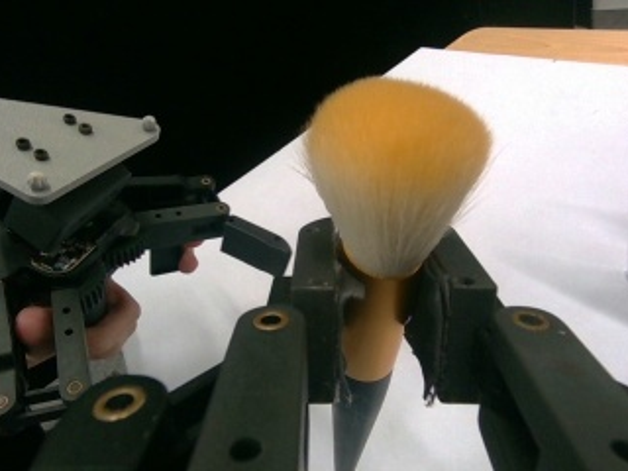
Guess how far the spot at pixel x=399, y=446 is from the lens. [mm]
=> approximately 227 millimetres
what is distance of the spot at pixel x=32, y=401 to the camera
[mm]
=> approximately 157 millimetres
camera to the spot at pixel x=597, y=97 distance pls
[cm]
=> approximately 35.7 centimetres
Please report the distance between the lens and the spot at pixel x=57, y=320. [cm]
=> approximately 17.2 centimetres
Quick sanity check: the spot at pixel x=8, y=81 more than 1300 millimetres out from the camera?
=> no
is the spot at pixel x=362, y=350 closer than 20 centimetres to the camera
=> yes
